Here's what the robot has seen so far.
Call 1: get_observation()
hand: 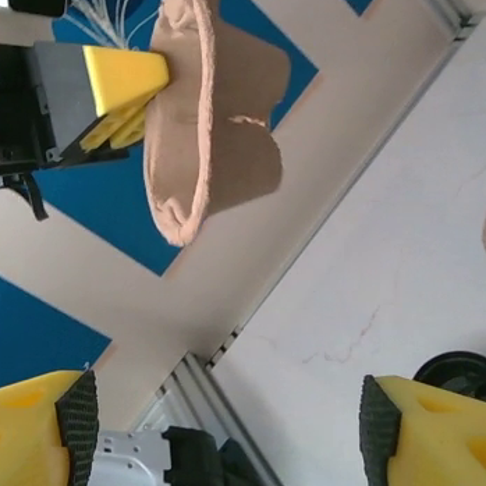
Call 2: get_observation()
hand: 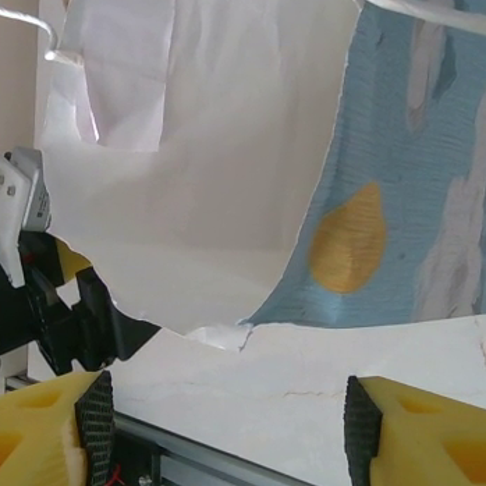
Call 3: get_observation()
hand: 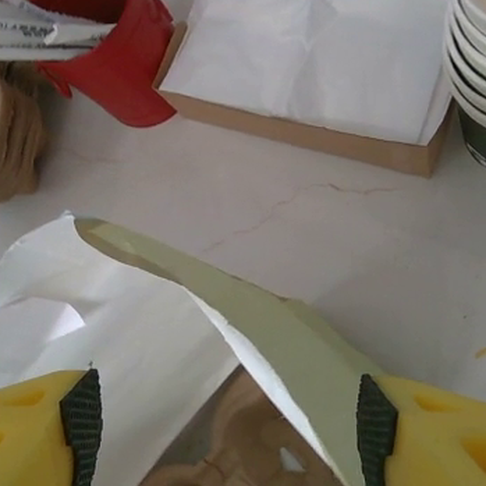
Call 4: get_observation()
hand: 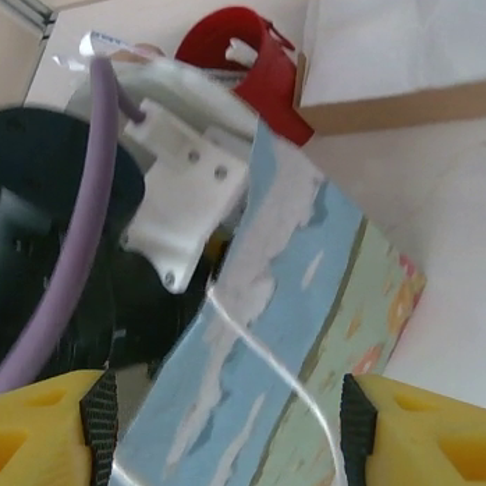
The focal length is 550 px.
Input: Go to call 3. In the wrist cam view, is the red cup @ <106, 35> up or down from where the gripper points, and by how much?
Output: Up: 0.6 cm.
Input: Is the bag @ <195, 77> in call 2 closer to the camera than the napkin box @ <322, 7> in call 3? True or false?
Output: True.
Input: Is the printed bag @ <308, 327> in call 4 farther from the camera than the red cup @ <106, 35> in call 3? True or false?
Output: False.
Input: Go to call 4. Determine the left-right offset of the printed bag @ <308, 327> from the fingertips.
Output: Right: 4.0 cm.
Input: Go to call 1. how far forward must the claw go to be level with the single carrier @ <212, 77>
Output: About 12.7 cm.
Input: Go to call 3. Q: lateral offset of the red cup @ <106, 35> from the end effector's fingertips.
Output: Left: 8.3 cm.
